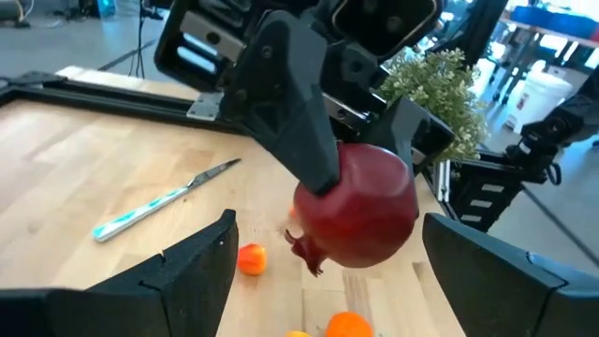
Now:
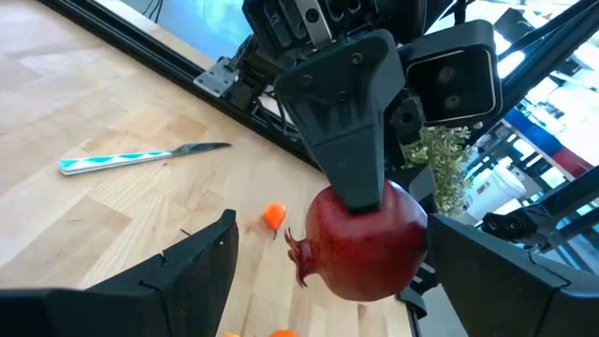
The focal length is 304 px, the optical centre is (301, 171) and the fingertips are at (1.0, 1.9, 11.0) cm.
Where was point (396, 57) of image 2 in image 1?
[304, 24]
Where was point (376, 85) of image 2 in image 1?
[295, 63]
